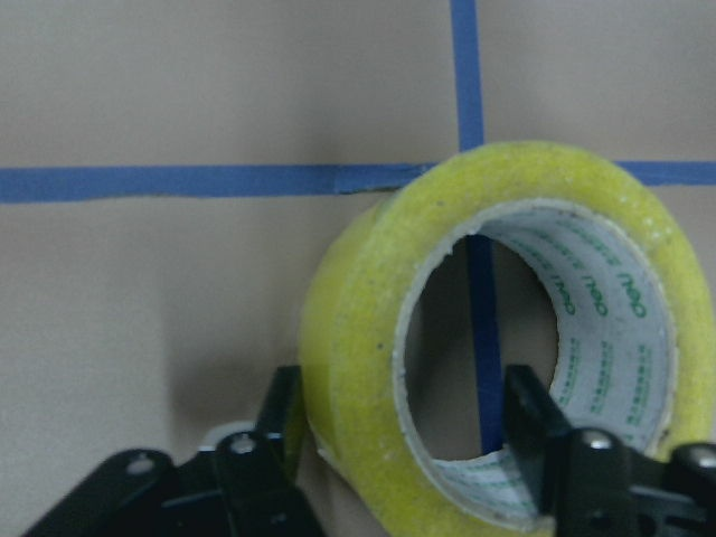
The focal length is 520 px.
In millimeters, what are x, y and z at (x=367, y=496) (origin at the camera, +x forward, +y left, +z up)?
(115, 0, -50)

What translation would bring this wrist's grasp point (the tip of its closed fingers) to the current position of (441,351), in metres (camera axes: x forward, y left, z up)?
(0.016, -0.013, 0.010)

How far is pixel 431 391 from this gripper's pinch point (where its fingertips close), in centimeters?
1.7

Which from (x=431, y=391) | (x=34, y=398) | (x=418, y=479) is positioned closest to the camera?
(x=418, y=479)

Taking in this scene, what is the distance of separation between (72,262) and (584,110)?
0.183 m

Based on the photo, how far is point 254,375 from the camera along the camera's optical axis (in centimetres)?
15.8

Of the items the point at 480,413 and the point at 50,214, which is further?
the point at 480,413

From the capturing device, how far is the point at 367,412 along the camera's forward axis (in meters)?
0.115

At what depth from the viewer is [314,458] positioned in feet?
0.529

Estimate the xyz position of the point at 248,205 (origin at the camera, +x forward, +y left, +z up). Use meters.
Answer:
(0.161, 0.036, 0.019)

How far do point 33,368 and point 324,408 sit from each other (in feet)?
0.277

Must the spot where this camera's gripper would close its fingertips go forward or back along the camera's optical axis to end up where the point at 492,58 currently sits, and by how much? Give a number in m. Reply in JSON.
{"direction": "forward", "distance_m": 0.030}

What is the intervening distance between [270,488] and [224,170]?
10.1 centimetres

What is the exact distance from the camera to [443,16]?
0.184 m

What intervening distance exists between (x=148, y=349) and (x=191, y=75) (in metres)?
0.083

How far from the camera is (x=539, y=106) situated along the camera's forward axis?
0.633 feet

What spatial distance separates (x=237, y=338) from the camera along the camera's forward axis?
0.157 m

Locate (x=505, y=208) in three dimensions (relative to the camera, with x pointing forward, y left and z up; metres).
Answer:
(0.129, -0.034, 0.014)

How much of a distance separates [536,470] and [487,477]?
0.129 feet

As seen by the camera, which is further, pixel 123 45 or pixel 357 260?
pixel 123 45

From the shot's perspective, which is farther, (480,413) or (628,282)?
(480,413)

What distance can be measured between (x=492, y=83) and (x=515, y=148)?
0.068 meters

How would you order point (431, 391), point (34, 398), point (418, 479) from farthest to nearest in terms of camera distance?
1. point (431, 391)
2. point (34, 398)
3. point (418, 479)

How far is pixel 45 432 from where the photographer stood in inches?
5.58

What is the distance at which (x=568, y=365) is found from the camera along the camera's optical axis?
18.0 cm

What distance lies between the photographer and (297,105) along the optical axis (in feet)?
0.549

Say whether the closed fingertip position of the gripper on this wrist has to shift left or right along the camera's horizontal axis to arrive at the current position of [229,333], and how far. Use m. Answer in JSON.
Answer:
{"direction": "left", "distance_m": 0.053}
